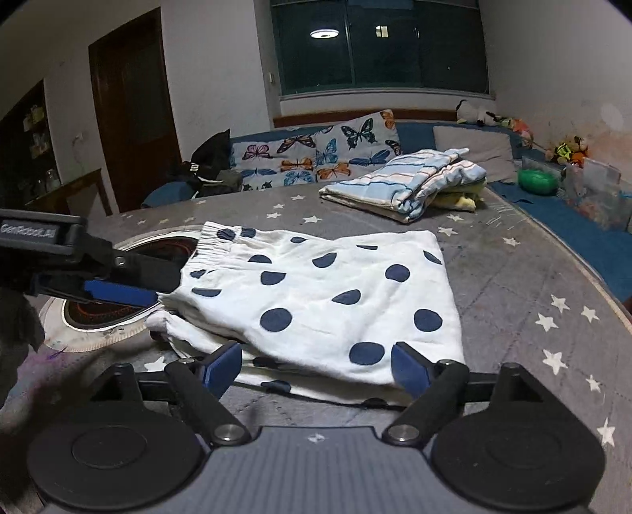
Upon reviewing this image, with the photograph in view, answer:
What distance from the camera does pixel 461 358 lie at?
0.517 ft

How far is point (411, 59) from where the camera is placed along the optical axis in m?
2.21

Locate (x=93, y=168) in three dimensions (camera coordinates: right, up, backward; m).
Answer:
(-2.133, 0.890, -2.186)

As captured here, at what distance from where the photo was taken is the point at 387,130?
5.769 ft

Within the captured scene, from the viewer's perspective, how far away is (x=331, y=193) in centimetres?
49.9

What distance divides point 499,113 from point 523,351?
288.5cm

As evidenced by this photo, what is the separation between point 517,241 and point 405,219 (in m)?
0.16

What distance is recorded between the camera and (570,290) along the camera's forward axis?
0.22m

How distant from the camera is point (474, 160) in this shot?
5.515 feet

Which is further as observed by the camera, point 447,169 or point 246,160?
point 246,160

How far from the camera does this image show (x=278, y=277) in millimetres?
230

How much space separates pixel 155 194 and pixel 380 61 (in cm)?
220.0

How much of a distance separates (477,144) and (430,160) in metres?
1.66

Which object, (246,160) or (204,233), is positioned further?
(246,160)

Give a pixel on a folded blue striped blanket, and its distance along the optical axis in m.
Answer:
(408, 182), 0.398 m

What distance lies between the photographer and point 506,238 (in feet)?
1.08

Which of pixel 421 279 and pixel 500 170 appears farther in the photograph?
pixel 500 170

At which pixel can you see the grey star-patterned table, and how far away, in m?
[535,285], 0.238 m

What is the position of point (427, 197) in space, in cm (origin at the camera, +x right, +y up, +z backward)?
(15.9, 8.6, -40.2)
